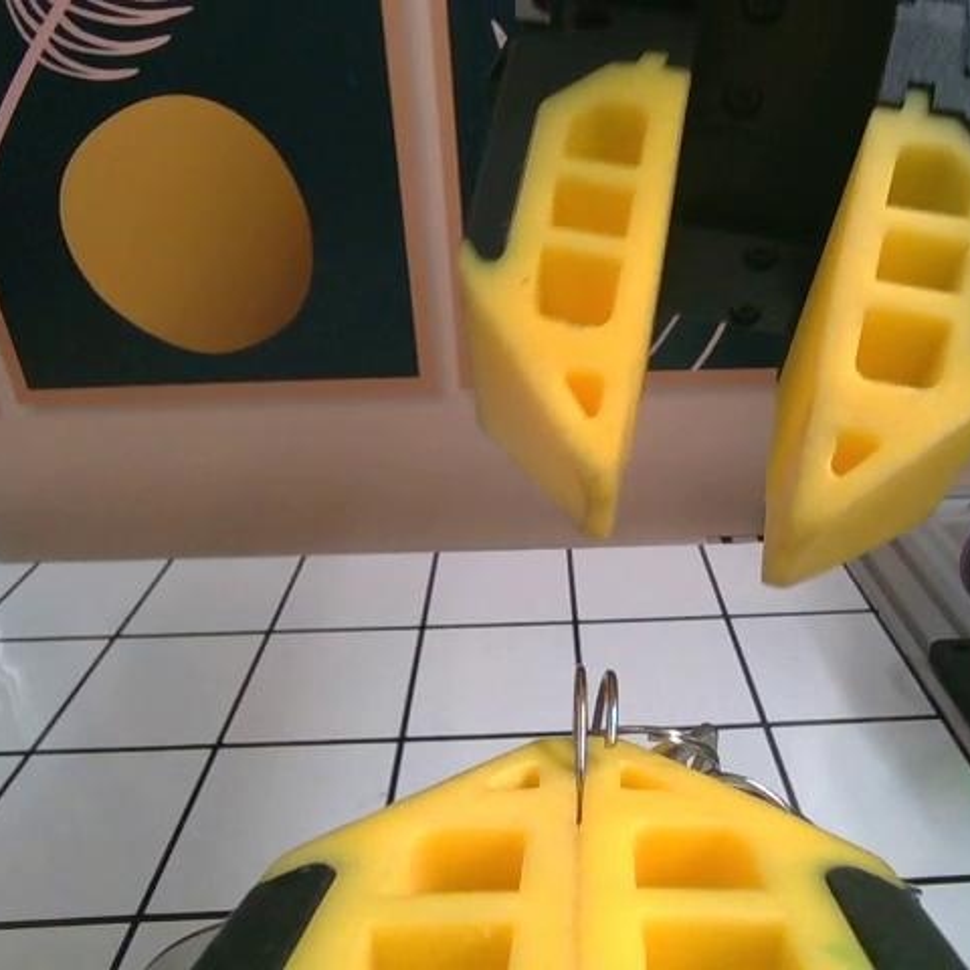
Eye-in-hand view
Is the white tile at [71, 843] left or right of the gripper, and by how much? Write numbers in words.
Twenty-four centimetres to the left
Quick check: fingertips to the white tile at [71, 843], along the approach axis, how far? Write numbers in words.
Nineteen centimetres
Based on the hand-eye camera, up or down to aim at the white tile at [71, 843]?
Down
